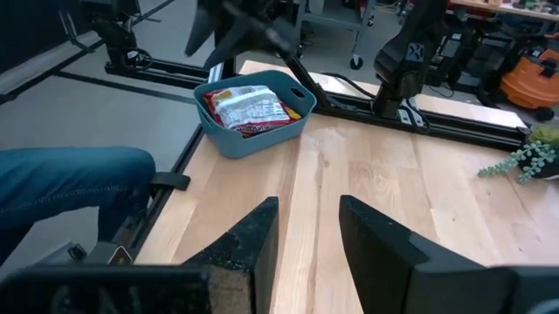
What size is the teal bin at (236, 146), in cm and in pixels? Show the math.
Real size ≈ 21.4 cm
Edge pixels: (202, 125), (315, 99)
Size in the image = sqrt((315 - 202)^2 + (125 - 99)^2) = 116 px
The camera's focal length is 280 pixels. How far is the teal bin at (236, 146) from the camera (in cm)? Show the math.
Distance = focal length * real size / size in the image = 280 * 21.4 / 116 = 51.7 cm
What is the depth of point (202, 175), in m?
0.465
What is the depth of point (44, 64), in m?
2.198
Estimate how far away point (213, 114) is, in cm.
49.0
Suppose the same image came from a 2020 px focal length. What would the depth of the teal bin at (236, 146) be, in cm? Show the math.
Distance = focal length * real size / size in the image = 2020 * 21.4 / 116 = 372.7 cm
